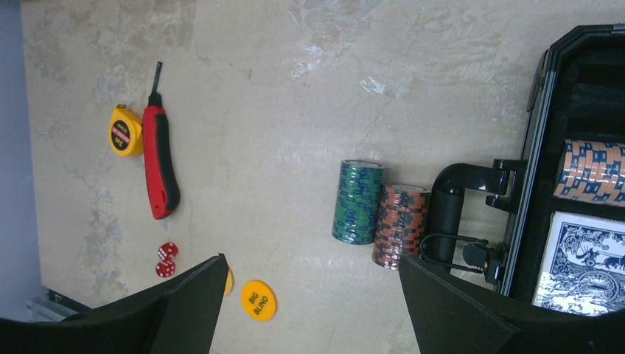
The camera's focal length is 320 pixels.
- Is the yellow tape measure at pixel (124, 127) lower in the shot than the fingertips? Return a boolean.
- False.
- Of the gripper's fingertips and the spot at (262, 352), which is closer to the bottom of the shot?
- The spot at (262, 352) is closer to the bottom edge than the gripper's fingertips.
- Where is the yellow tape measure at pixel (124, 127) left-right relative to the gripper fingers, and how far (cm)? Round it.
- Lining my fingers up with the yellow tape measure at pixel (124, 127) takes a sideways move of 25 centimeters to the left.
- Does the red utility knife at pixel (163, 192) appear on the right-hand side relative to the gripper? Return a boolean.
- False
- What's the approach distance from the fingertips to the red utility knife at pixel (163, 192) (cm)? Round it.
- In the gripper's forward direction, the gap from the tips to the red utility knife at pixel (163, 192) measures 20 centimeters.
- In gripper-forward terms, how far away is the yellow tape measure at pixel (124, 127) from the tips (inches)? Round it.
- Projected onto the approach axis, the distance from the fingertips to the yellow tape measure at pixel (124, 127) comes to 11 inches.
